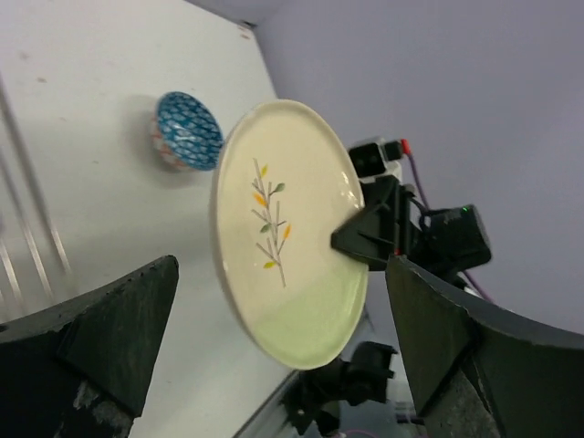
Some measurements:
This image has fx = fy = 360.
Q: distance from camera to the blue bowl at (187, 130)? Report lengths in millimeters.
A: 535 mm.
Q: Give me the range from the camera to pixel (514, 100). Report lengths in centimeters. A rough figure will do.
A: 67 cm.
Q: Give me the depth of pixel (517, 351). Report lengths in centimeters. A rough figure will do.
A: 6 cm.
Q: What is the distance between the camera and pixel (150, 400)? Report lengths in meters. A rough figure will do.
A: 0.39 m.
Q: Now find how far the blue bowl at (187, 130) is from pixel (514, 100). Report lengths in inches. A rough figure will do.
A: 24 in.
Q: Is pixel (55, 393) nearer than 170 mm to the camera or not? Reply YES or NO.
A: YES.
